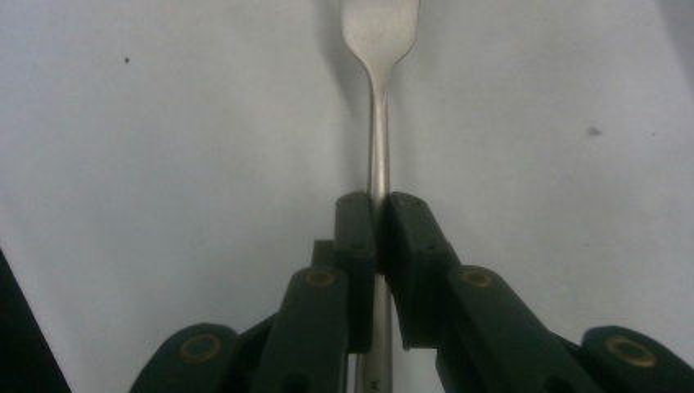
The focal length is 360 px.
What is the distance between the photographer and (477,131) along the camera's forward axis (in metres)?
0.12

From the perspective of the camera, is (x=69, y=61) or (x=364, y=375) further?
(x=69, y=61)

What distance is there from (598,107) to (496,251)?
0.210 ft

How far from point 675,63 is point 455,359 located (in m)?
0.14

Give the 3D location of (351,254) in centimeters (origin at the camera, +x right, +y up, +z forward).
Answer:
(0.1, -1.2, 7.2)

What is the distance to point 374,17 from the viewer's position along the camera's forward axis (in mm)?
92

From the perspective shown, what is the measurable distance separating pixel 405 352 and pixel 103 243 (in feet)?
0.35

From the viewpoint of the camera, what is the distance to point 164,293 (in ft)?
0.40

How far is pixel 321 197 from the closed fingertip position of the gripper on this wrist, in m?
0.02

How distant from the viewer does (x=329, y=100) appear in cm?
12.1

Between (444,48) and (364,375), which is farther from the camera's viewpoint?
(444,48)

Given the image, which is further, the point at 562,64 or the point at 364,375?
the point at 562,64

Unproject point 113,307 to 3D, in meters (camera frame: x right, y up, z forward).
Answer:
(-0.079, -0.037, 0.120)

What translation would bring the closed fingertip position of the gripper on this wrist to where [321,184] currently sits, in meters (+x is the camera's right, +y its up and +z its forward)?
(-0.017, 0.011, 0.010)

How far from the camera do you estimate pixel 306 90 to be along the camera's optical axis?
0.395 feet

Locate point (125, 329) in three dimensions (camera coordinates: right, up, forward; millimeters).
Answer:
(-75, -45, 120)

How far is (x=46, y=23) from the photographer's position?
0.12 metres

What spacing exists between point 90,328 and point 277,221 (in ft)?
0.24

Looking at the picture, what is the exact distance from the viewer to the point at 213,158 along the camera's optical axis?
11.9 cm

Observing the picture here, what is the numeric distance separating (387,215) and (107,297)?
100 mm

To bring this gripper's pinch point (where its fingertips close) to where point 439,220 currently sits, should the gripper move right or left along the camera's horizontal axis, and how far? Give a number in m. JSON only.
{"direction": "right", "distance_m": 0.024}

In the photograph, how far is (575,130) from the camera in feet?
0.42

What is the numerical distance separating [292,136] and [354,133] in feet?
0.07

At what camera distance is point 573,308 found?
0.426 ft

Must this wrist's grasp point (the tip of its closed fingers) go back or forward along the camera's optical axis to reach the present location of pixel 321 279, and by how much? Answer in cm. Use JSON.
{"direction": "back", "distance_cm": 4.5}
